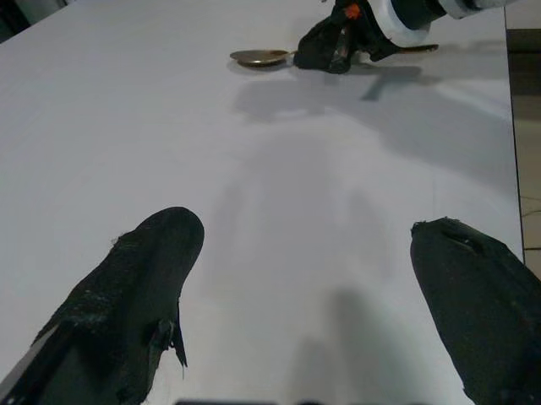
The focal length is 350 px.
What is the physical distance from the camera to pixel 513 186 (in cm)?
21.3

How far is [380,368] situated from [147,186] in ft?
0.632

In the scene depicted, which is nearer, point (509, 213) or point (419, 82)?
point (509, 213)

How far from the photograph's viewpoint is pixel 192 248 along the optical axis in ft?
0.317

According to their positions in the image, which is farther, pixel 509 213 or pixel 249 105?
pixel 249 105

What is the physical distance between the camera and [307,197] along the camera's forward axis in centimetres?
22.7

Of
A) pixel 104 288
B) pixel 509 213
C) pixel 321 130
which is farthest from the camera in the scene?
pixel 321 130

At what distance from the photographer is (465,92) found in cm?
28.3

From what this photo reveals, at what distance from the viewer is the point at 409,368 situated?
0.150m

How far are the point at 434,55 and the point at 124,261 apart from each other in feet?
1.155

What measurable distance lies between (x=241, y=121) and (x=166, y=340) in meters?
0.241

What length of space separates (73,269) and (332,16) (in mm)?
273

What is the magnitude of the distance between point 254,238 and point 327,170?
0.074 m

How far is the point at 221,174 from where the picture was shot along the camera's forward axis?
25.2 centimetres

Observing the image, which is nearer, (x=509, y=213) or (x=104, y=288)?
(x=104, y=288)

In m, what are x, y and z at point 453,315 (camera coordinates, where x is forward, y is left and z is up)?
(0.081, -0.043, -0.027)

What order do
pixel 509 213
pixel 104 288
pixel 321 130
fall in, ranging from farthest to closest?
pixel 321 130 > pixel 509 213 > pixel 104 288

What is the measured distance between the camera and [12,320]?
193mm

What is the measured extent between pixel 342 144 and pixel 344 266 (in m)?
0.106

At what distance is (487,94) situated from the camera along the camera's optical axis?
27.9 centimetres

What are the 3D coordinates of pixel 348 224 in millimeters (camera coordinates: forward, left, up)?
(209, -46, -13)

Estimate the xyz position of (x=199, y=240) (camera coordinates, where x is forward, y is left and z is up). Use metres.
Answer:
(0.104, 0.022, -0.011)

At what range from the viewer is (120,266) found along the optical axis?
2.67 inches
